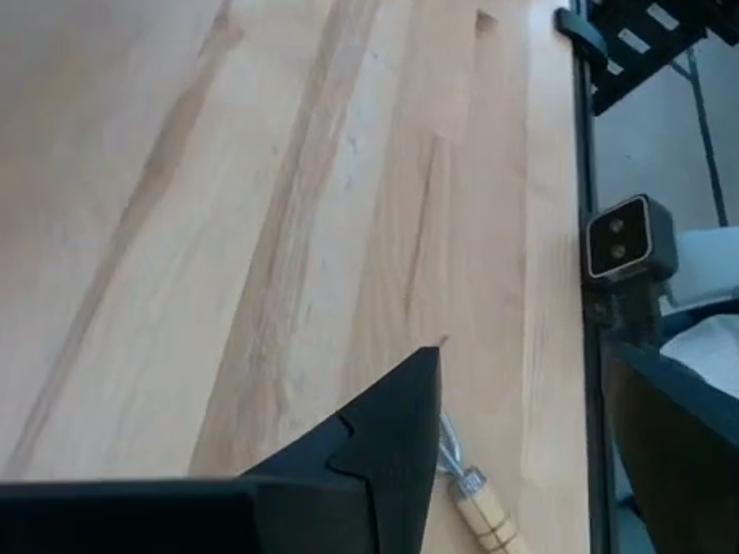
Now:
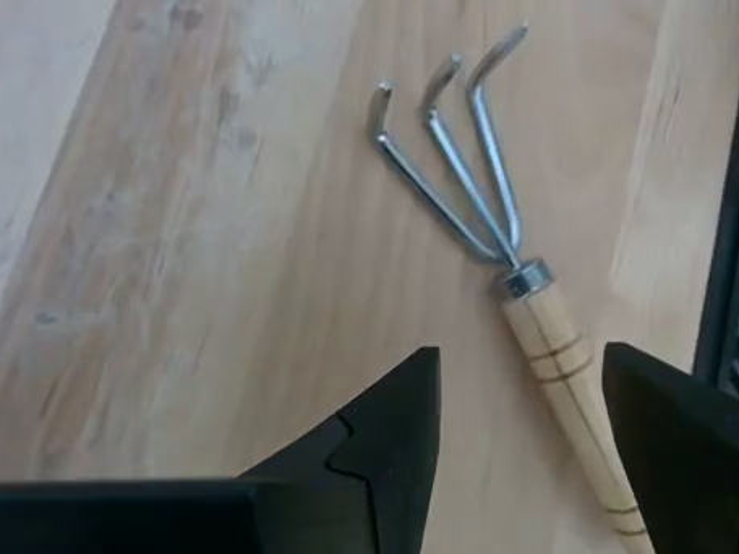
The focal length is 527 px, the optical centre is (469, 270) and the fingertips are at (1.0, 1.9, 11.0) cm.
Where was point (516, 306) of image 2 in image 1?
[465, 503]
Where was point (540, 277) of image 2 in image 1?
[478, 479]
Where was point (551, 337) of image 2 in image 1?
[490, 519]
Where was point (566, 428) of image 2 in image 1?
out of view
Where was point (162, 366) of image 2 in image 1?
out of view
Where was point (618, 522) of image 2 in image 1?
out of view
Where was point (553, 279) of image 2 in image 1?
[485, 479]
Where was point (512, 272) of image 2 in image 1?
[460, 480]
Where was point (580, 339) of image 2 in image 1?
[509, 516]
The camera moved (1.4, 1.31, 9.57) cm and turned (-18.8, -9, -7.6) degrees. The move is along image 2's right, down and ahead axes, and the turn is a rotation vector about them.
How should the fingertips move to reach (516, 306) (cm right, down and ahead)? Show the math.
Same point in image 1: (465, 503)
Lens distortion: small, but the shift is too small to rely on once the turn is undone
Depth by eye ≈ 13.8 cm
Right of the camera = (x − centre x) × depth / focal length = (516 − 469) × 13.8 / 527 = 1.2 cm
Down from the camera = (y − centre y) × depth / focal length = (306 − 270) × 13.8 / 527 = 0.9 cm
From the fingertips = (right, down, depth) − fingertips = (1.2, 0.9, 13.8) − (1.0, 1.9, 11.0) = (0.2, -1.0, 2.8) cm
Between the fingers? no
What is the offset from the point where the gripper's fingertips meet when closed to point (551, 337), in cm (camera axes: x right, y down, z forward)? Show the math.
Same point in image 1: (490, 519)
Lens distortion: small
Without the rotation = (490, 519) rotated by (18.8, 9, 7.6) degrees = (549, 338)
Disparity in x = 549 − 551 = -2 px, too small to triangulate
Depth by eye ≈ 13.8 cm
Right of the camera = (x − centre x) × depth / focal length = (551 − 469) × 13.8 / 527 = 2.1 cm
Down from the camera = (y − centre y) × depth / focal length = (337 − 270) × 13.8 / 527 = 1.8 cm
From the fingertips = (right, down, depth) − fingertips = (2.1, 1.8, 13.8) − (1.0, 1.9, 11.0) = (1.1, -0.1, 2.8) cm
Between the fingers? no
